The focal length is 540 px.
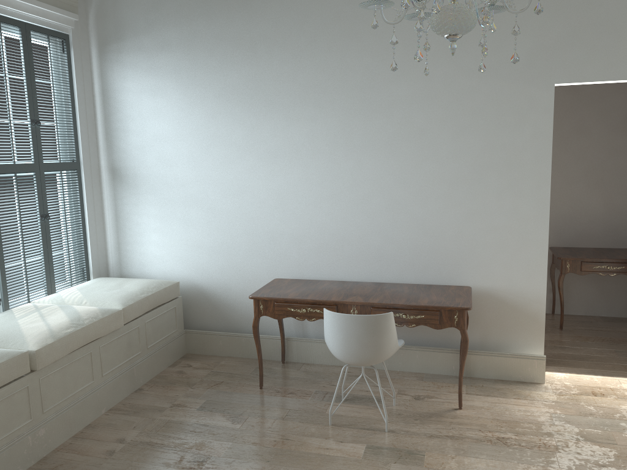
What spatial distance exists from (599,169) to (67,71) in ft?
15.1

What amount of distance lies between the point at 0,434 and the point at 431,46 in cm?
341

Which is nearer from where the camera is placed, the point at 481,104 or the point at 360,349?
the point at 360,349

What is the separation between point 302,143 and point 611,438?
269 cm

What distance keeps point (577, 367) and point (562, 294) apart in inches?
35.7

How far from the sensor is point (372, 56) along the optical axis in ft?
12.4

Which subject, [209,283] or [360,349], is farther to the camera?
[209,283]

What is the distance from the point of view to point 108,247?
15.1 feet

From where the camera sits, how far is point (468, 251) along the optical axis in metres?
3.81

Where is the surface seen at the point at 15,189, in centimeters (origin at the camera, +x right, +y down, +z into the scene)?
(-209, -32, 381)

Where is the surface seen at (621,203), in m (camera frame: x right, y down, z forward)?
(2.81, -0.29, 4.96)

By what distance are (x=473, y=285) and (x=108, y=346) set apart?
2.50 m

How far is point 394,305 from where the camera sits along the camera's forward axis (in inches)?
132

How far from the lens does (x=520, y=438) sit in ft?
9.90

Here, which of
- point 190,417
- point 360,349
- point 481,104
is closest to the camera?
point 360,349

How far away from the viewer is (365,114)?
3.86m

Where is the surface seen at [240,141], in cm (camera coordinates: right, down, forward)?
(-56, -71, 415)

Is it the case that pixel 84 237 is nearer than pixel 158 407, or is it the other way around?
pixel 158 407

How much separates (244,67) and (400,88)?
1.18 meters

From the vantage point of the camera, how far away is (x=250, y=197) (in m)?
4.19

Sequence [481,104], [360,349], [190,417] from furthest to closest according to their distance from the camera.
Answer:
[481,104], [190,417], [360,349]

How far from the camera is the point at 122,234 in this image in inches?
179

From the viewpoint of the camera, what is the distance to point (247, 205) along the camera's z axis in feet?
13.8
